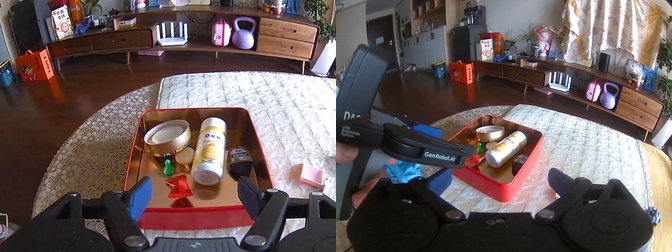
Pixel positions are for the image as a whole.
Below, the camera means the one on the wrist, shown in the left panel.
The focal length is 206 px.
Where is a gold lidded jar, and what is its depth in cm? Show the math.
Location: (168, 140)
Edges: (147, 148), (190, 128)
Size in the image = √((190 − 147)² + (148 − 128)²) = 47 px
Real size ≈ 7.1 cm
Depth = focal length × real size / size in the image = 206 × 7.1 / 47 = 31.1 cm
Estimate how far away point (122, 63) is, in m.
1.710
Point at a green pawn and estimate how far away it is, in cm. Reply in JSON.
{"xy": [166, 167], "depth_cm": 30.3}
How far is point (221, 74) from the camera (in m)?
0.527
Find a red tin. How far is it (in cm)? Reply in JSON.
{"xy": [197, 218], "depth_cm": 22.4}
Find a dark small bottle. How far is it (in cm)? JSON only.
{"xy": [241, 162], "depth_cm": 30.3}
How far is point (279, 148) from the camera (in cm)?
35.1
